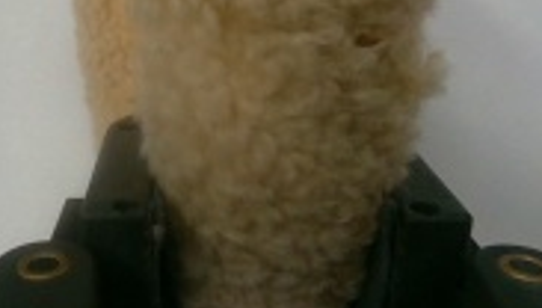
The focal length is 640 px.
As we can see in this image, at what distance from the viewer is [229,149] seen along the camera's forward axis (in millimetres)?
79

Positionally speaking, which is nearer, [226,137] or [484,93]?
[226,137]

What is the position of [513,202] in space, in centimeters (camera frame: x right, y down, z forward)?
(5.9, 1.2, 16.9)

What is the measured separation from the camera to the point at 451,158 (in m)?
0.17

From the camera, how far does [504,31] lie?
0.19 metres

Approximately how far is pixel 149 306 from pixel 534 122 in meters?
0.13

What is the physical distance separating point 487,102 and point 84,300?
141 mm

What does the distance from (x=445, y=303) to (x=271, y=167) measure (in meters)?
0.03

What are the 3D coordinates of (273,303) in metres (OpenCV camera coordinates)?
(0.000, 0.020, 0.088)

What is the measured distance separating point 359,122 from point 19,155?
12.6cm

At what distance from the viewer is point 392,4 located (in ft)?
0.25

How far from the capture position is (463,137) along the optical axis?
0.581ft

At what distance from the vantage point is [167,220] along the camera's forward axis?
8.5cm

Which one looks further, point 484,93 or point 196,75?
point 484,93

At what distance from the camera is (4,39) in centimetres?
19.4

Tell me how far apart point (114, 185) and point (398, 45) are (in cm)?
4.0

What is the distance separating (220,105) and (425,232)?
2.9 cm

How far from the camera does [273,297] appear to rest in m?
0.09

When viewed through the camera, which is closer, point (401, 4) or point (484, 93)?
point (401, 4)

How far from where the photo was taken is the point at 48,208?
168 mm

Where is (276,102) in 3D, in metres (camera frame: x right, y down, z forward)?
(0.000, -0.006, 0.077)
